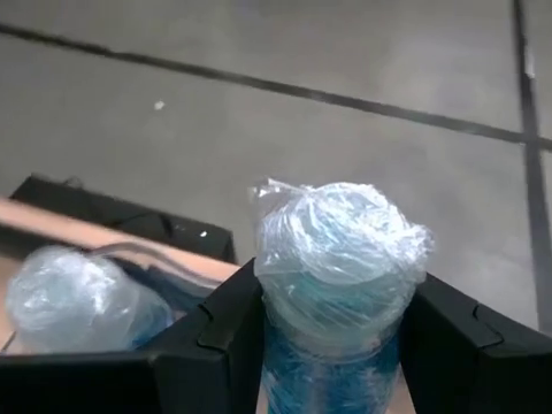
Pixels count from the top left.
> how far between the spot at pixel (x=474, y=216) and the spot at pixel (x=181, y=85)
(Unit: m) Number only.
1.41
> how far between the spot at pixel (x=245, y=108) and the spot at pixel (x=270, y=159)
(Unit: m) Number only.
0.33
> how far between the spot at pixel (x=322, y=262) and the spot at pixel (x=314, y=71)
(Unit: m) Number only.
1.91
